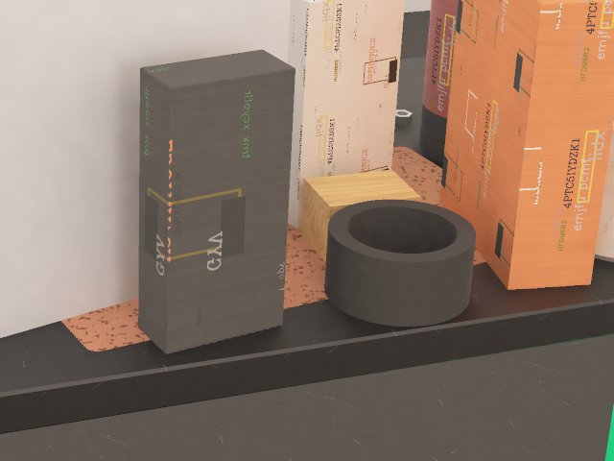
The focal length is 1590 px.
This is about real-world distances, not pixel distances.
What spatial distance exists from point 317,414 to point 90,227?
130.3 centimetres

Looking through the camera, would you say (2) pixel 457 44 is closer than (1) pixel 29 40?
No

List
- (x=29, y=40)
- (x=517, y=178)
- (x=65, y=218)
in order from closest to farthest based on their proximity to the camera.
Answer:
1. (x=29, y=40)
2. (x=65, y=218)
3. (x=517, y=178)

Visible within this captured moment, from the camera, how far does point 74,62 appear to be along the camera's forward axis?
3.202ft

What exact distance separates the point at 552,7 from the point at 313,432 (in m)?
1.303

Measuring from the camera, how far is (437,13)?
4.227 ft

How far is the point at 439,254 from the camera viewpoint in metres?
1.053

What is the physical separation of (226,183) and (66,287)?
13.7 cm

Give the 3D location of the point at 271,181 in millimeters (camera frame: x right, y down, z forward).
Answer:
(-22, -31, 1000)

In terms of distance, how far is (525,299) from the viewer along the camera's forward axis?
3.630ft

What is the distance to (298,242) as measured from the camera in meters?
1.170

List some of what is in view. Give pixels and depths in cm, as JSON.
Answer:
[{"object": "box", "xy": [213, 197], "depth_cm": 98.0}]

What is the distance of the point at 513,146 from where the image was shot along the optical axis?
108.9 centimetres

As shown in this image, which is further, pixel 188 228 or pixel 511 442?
pixel 511 442

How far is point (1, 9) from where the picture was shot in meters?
0.931

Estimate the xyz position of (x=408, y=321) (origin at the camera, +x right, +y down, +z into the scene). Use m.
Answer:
(0.068, 0.060, 1.058)

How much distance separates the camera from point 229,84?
95.4cm

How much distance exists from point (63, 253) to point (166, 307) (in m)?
0.082
